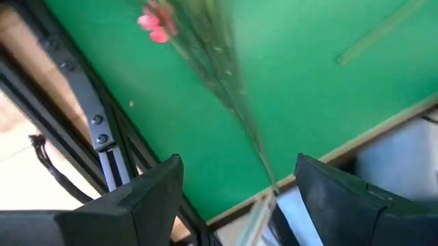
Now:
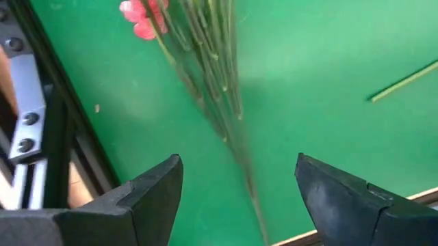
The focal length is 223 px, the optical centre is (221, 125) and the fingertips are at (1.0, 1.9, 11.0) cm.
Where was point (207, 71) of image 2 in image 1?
[213, 61]
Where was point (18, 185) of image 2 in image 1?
[105, 167]
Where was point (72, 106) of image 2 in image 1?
[113, 105]
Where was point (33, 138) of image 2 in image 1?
[105, 133]
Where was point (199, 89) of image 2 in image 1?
[208, 75]
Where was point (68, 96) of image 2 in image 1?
[108, 97]
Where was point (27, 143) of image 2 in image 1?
[103, 137]
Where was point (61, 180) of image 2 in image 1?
[131, 161]
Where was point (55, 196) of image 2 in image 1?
[132, 174]
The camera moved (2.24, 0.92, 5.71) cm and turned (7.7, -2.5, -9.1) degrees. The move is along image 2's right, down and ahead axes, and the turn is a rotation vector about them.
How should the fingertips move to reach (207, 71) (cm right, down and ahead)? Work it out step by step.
Same point in image 1: (213, 61)
Lens distortion: small
Without the rotation = (213, 61) rotated by (-7.7, 2.5, 9.1) degrees = (230, 93)
Disparity in x = 230 - 207 = 23 px
Pixels from centre = 230 - 221 = 9 px
Depth = (focal length × move right - pixels from centre × move ahead) / disparity = (223 × 2.24 - 9 × 5.71) / 23 = (499.52 - 51.39) / 23 = 448.13 / 23 = 19.5 cm
Right of the camera = (x - centre x) × depth / focal length = (207 - 221) × 19.5 / 223 = -1.2 cm
Down from the camera = (y - centre y) × depth / focal length = (71 - 125) × 19.5 / 223 = -4.7 cm
Offset = (right, down, depth) - fingertips = (-1.2, -4.7, 19.5) - (1.0, 1.9, 11.0) = (-2.2, -6.6, 8.5) cm
Is that point where the fingertips would close? no
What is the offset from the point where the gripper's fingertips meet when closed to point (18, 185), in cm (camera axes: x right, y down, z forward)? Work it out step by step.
Same point in image 1: (105, 167)
Lens distortion: small
Without the rotation = (105, 167) rotated by (-7.7, 2.5, 9.1) degrees = (106, 179)
Disparity in x = 106 - 18 = 88 px
Pixels from centre = 106 - 221 = -115 px
Depth = (focal length × move right - pixels from centre × move ahead) / disparity = (223 × 2.24 - (-115) × 5.71) / 88 = (499.52 - (-656.65)) / 88 = 1156.17 / 88 = 13.1 cm
Right of the camera ≈ -12.1 cm
Down from the camera ≈ 3.6 cm
Offset = (right, down, depth) - fingertips = (-12.1, 3.6, 13.1) - (1.0, 1.9, 11.0) = (-13.1, 1.7, 2.1) cm
Is that point where the fingertips would close? no
